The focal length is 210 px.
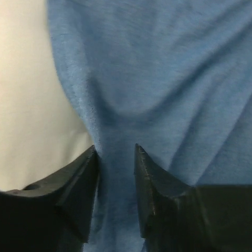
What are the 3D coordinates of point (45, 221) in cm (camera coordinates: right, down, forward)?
(-2.3, 2.7, 5.7)

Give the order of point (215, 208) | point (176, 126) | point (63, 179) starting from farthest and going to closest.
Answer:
point (176, 126)
point (63, 179)
point (215, 208)

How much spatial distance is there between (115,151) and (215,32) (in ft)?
0.440

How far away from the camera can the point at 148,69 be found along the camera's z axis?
160 mm

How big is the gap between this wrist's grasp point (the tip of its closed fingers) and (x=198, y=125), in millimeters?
70

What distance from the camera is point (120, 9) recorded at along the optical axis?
6.21 inches

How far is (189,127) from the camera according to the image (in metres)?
0.162

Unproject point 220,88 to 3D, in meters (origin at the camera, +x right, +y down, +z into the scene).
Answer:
(0.080, -0.032, 0.175)

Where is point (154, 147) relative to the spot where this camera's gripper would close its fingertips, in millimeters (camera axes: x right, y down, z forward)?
(28, -2, 3)

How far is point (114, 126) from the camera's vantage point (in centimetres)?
14.4

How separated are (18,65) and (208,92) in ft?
0.473

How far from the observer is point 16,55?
0.441 feet

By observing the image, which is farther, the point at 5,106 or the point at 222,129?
the point at 222,129

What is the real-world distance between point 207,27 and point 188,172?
0.405 ft

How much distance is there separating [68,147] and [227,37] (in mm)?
162

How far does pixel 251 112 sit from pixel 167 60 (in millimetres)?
87

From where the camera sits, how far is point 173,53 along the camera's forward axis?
0.551 ft

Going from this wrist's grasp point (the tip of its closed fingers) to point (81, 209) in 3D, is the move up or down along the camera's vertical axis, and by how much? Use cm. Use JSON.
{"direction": "down", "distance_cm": 2.3}

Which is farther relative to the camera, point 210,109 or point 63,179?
point 210,109

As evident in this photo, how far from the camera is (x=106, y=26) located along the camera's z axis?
154 mm

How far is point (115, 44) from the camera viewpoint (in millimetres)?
155

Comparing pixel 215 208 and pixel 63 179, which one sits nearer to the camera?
pixel 215 208

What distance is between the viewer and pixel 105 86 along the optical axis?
0.145 metres

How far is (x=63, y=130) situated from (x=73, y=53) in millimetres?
53

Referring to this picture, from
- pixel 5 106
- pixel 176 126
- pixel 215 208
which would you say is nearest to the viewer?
pixel 215 208

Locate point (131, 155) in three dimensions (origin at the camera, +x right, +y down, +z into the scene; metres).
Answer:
(0.004, 0.021, 0.147)

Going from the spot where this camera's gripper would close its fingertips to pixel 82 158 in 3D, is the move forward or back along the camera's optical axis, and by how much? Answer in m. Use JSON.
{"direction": "back", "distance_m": 0.035}
